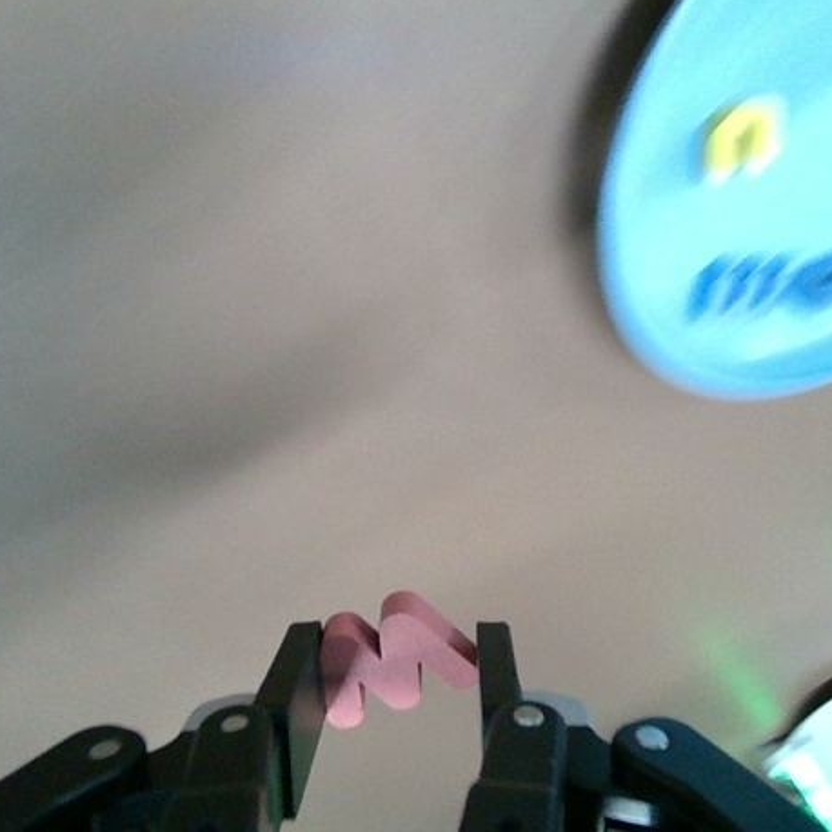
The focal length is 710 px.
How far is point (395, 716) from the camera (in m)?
0.425
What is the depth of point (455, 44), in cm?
20.7
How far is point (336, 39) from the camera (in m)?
0.199
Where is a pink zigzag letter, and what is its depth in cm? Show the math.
Position in the image: (395, 658)
Edge pixels: (322, 679), (461, 631)
Span in pixels = sqrt((461 - 322)**2 + (679 - 631)**2) = 147 px
Physical span ~ 3.1 cm
Distance = focal length * physical span / span in pixels = 710 * 3.1 / 147 = 15.0 cm
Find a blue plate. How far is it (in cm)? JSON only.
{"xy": [822, 178], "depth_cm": 26.5}
